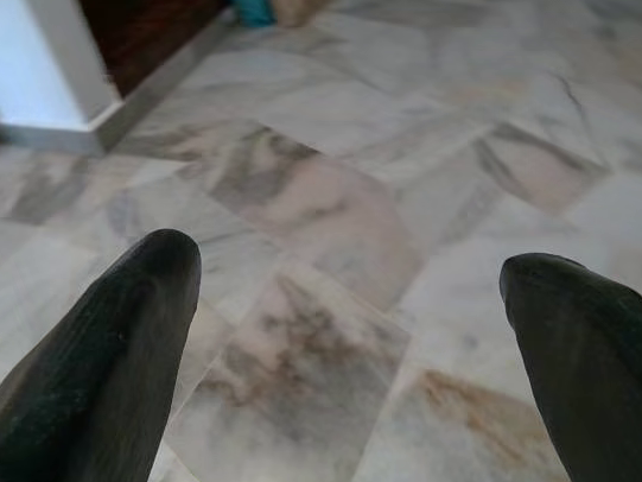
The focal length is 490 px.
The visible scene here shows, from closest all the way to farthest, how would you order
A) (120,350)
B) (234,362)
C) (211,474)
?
1. (120,350)
2. (211,474)
3. (234,362)

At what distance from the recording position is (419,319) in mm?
875

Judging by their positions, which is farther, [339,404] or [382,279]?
[382,279]

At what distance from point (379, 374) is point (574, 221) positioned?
0.546 m

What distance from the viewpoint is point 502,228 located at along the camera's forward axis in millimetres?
1013

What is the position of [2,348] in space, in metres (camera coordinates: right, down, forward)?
(-0.618, 0.209, 0.935)

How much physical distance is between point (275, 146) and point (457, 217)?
0.531m

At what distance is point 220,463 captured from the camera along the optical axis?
0.727m

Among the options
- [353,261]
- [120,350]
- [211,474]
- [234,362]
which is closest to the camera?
[120,350]

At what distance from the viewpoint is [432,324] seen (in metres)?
0.867

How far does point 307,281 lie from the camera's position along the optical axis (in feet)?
3.136

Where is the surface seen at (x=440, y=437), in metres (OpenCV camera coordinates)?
(0.181, 0.297, 0.732)

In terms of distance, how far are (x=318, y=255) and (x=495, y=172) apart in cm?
48.5

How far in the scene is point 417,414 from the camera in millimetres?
758

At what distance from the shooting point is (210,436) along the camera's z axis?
2.480 feet

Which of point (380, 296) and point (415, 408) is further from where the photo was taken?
point (380, 296)

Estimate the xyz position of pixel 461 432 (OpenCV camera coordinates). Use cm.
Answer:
(21.2, 29.1, 73.4)

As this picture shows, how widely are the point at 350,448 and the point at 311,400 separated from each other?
0.098 meters

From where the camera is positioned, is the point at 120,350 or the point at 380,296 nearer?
the point at 120,350

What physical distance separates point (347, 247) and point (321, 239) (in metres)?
0.062

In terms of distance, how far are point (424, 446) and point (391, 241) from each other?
423 millimetres

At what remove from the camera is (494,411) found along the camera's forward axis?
2.471 ft

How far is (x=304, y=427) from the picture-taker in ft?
2.482
